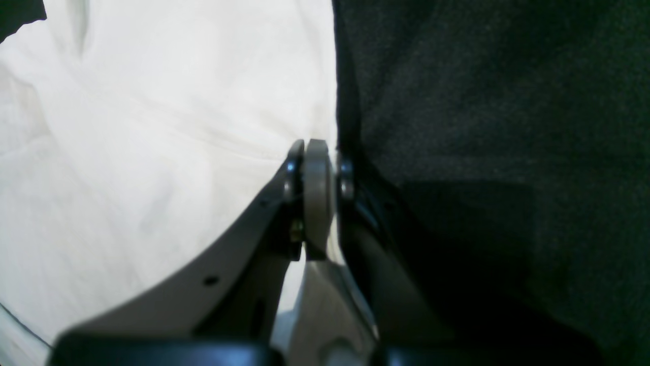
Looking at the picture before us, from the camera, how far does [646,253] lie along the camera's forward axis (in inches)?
3.47

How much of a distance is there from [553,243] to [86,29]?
0.254 meters

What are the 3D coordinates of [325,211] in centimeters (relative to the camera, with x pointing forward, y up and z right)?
(9.3, -0.9, 0.0)

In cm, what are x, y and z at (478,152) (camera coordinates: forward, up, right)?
(10.2, 1.1, 5.6)

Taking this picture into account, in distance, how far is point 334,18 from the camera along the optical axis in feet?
0.373

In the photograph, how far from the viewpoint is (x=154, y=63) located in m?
0.146

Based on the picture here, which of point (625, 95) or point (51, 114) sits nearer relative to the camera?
point (625, 95)

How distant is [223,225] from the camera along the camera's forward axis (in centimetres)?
14.2

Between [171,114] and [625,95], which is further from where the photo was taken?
[171,114]

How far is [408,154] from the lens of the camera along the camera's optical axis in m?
0.110

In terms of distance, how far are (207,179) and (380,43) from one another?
0.103 meters

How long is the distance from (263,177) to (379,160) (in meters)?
0.056

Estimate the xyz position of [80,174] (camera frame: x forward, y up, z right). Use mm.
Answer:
(172, 5, -153)

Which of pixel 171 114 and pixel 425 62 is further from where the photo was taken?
pixel 171 114

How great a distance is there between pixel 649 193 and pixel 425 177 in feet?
0.222

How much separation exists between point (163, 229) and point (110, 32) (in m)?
0.114

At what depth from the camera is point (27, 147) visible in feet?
0.620

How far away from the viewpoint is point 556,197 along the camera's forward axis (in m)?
0.095

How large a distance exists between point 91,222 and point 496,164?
0.740 ft

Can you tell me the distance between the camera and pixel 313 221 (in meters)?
0.095

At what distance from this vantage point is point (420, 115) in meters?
0.107
